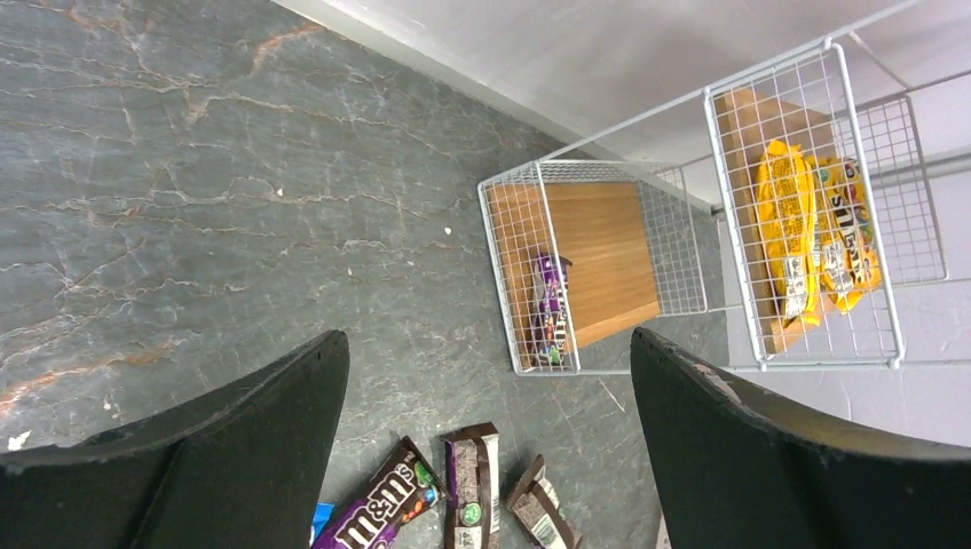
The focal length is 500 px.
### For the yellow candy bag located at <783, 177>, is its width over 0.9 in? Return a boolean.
true

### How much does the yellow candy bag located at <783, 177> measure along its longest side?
Maybe 4.7 in.

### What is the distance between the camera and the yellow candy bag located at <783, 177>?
The camera is 12.4 in from the yellow candy bag located at <783, 177>.

